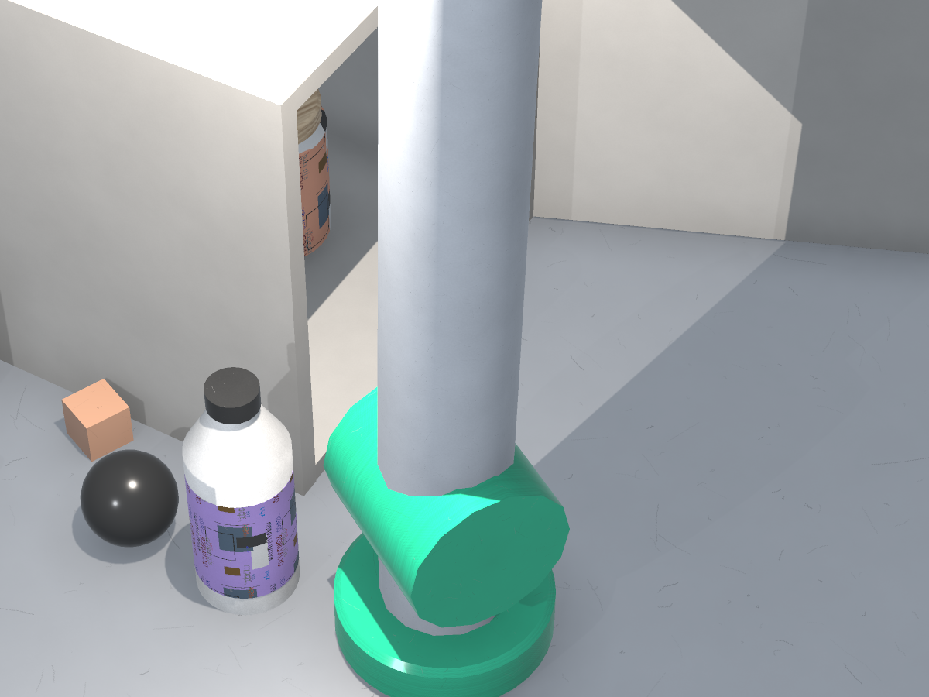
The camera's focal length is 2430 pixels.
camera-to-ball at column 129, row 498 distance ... 1.39 meters
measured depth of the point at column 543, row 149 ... 1.58 meters
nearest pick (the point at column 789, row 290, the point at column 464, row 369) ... The point at column 464, row 369
